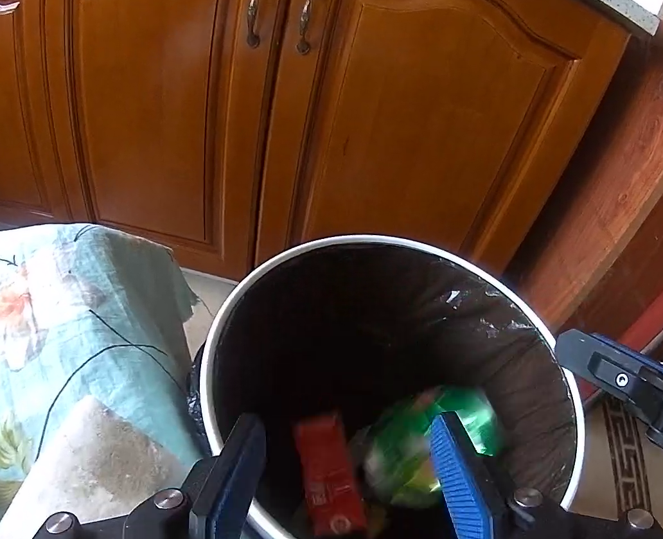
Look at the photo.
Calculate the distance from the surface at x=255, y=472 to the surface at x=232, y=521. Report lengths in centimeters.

2.2

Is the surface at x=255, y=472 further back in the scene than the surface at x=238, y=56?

No

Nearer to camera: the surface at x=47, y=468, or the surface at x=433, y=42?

surface at x=47, y=468

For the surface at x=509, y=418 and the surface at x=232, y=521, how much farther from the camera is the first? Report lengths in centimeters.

15.0

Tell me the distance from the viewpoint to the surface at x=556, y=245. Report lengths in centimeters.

65.2

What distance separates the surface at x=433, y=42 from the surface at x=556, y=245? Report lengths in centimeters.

42.6

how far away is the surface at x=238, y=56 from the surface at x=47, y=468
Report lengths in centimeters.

53.8

